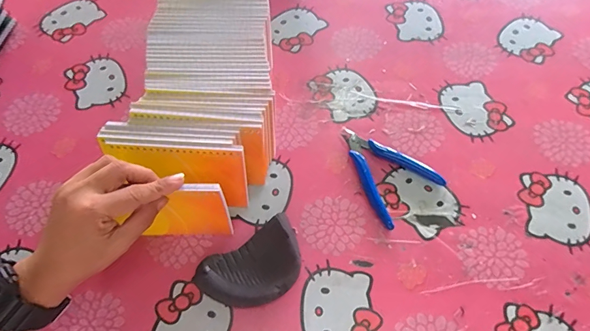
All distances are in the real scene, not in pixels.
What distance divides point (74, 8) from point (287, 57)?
1.065 ft

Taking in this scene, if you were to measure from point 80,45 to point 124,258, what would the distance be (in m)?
0.312

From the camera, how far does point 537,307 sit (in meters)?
0.362

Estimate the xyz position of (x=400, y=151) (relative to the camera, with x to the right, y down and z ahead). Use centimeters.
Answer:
(12.2, -1.6, 44.2)

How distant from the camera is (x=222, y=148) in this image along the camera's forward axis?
360 millimetres

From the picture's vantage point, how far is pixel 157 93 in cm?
38.7

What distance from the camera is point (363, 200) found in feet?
1.357

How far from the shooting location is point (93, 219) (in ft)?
0.955

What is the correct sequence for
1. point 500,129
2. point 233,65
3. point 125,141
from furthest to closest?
1. point 500,129
2. point 233,65
3. point 125,141

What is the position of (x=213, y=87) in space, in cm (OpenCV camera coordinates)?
(-8.4, -8.0, 39.2)

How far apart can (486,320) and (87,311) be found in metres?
0.379

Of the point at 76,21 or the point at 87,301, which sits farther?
the point at 76,21

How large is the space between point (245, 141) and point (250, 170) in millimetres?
41

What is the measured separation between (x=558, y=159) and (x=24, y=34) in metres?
0.707

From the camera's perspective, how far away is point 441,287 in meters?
0.372

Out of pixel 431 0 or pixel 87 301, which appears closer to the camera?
pixel 87 301

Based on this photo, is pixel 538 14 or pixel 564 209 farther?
pixel 538 14

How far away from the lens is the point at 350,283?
376 mm

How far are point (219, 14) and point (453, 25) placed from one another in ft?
1.067

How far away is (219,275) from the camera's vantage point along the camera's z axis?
1.185ft

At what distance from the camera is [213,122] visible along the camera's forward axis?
0.372 m

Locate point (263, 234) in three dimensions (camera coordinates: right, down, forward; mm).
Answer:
(-32, 69, 381)

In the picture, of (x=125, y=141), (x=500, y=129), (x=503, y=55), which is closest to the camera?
(x=125, y=141)
